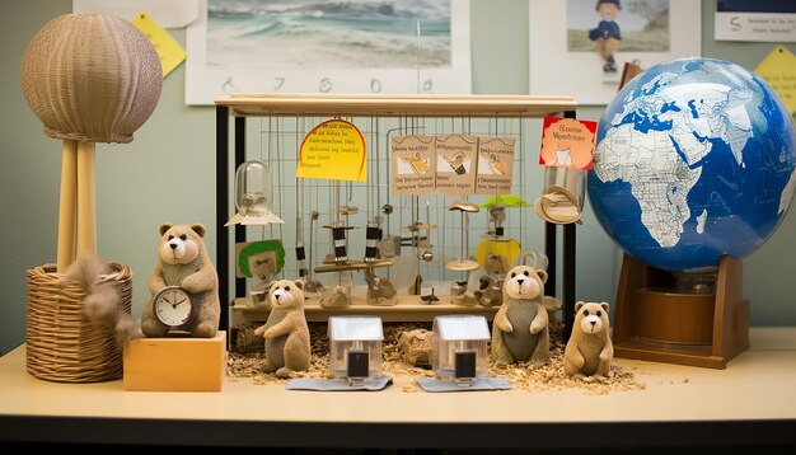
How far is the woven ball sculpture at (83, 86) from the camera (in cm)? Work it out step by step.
Edges: (21, 78), (163, 78)
Actual size ≈ 24.0 cm
Size in the image = 163 - 21 = 142 px
Focal length ≈ 940 px
Distance = focal length * actual size / size in the image = 940 * 24.0 / 142 = 158.9 cm
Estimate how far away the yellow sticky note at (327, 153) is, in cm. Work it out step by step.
Edges: (298, 150), (366, 150)
Actual size ≈ 12.9 cm
Size in the image = 366 - 298 = 68 px
Distance = focal length * actual size / size in the image = 940 * 12.9 / 68 = 178.3 cm
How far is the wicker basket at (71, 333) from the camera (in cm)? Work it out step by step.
Edges: (54, 264), (54, 382)
Actual size ≈ 19.7 cm
Size in the image = 382 - 264 = 118 px
Distance = focal length * actual size / size in the image = 940 * 19.7 / 118 = 156.9 cm
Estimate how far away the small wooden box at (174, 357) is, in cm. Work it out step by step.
Edges: (122, 359), (226, 359)
Actual size ≈ 16.8 cm
Size in the image = 226 - 122 = 104 px
Distance = focal length * actual size / size in the image = 940 * 16.8 / 104 = 151.8 cm
